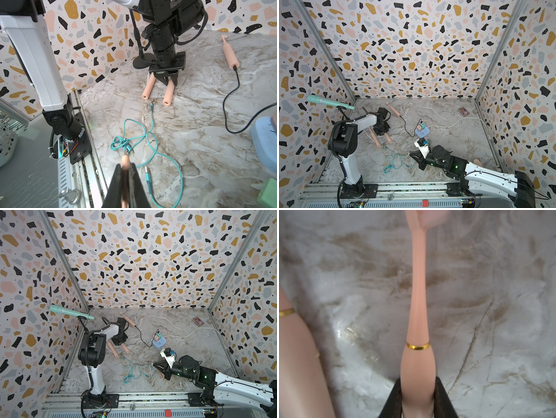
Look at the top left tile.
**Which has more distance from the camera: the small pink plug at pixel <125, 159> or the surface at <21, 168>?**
surface at <21, 168>

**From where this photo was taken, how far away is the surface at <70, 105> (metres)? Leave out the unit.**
0.344

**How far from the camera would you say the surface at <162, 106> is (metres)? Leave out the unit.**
0.390

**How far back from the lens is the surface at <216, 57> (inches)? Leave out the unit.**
18.5

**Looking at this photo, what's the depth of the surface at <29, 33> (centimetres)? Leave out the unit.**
18.3

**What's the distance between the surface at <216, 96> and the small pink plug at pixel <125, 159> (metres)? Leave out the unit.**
0.359

